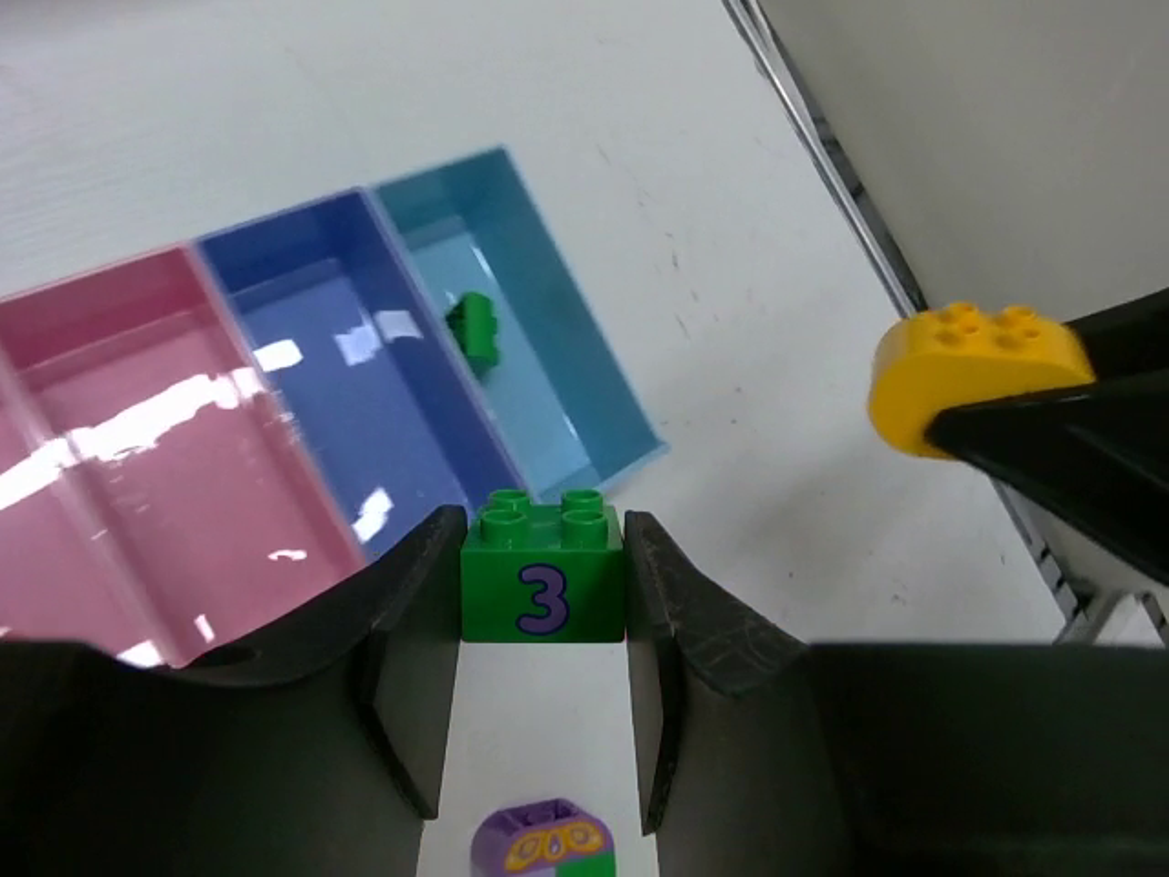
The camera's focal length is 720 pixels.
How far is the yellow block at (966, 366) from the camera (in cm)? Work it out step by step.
Actual span ≈ 6.1 cm
Opposite edges: (870, 416), (1054, 322)
Span in pixels = √((1054 - 870)² + (416 - 322)²) = 207 px
Depth = focal length × actual span / span in pixels = 720 × 6.1 / 207 = 21.2 cm
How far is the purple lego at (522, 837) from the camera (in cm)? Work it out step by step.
Actual span ≈ 6.5 cm
Opposite edges: (475, 837), (610, 837)
Span in pixels = 610 - 475 = 135 px
Depth = focal length × actual span / span in pixels = 720 × 6.5 / 135 = 34.7 cm
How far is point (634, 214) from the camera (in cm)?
45.7
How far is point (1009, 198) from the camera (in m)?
0.540
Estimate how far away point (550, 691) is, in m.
0.380
